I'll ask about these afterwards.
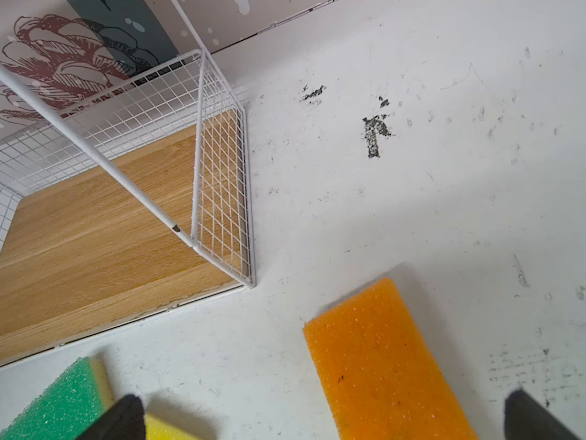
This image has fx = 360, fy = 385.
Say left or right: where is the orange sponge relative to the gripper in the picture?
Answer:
right
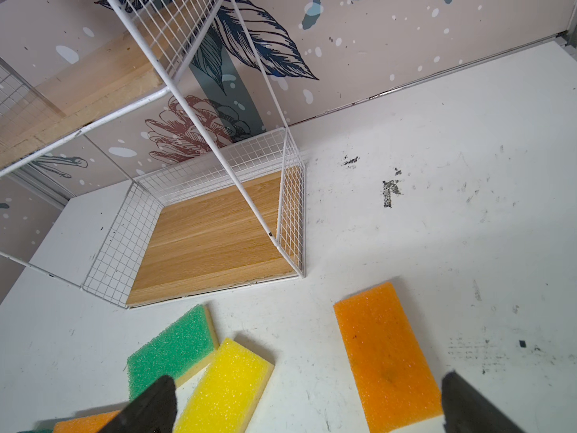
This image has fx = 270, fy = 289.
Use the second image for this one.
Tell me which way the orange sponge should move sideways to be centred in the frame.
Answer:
left
